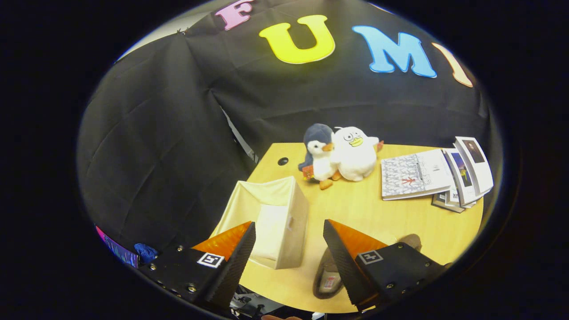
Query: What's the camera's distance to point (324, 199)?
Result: The camera is 18.3 in from point (324, 199).
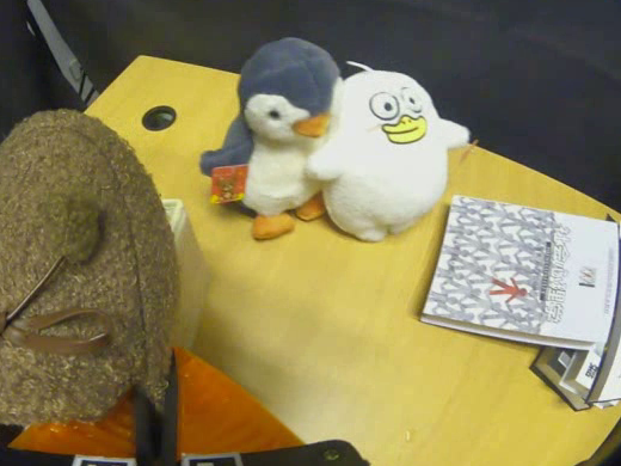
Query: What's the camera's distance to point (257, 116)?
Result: The camera is 12.6 in from point (257, 116).
